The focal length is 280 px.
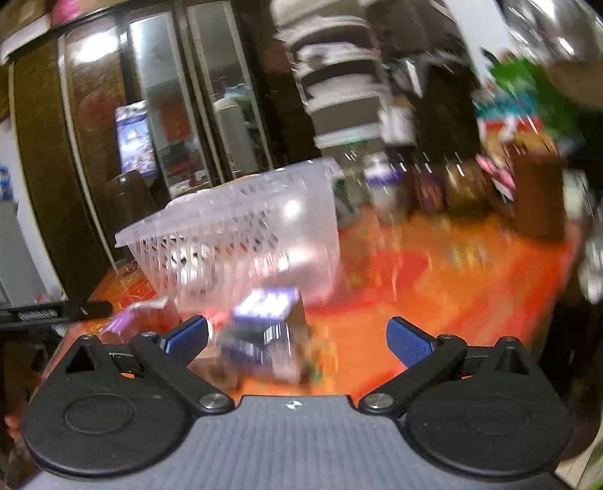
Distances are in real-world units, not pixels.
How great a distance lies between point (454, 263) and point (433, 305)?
85 millimetres

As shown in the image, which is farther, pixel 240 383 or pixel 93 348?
pixel 240 383

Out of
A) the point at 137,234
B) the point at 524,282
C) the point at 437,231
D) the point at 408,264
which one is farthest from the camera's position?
the point at 437,231

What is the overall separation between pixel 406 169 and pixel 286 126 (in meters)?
1.08

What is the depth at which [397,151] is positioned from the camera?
0.48 metres

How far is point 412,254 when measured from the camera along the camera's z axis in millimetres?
344

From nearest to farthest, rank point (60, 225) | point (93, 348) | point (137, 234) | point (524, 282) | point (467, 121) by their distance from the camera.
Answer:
point (93, 348)
point (524, 282)
point (137, 234)
point (467, 121)
point (60, 225)

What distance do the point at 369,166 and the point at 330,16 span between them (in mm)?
405

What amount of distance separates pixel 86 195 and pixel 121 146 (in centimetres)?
28.3

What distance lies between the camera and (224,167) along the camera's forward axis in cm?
129.9

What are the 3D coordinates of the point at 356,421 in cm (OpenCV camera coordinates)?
(1.2, 3.6, 5.0)

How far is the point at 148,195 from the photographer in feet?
2.42

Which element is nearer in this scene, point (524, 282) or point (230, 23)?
point (524, 282)

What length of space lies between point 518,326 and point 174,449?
0.25 m

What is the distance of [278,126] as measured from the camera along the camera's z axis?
1.34 meters

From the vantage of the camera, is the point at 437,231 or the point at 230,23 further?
the point at 230,23

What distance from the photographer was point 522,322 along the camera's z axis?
17.6 cm

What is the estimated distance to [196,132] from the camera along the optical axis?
1.19 meters

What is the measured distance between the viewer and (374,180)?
0.45 metres

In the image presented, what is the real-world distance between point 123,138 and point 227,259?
110.1cm

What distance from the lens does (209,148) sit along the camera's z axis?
4.070ft

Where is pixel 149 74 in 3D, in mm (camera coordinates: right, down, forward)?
(-712, -843, 996)

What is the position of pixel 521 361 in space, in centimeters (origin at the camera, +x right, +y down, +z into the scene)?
(7.0, 3.5, 6.2)
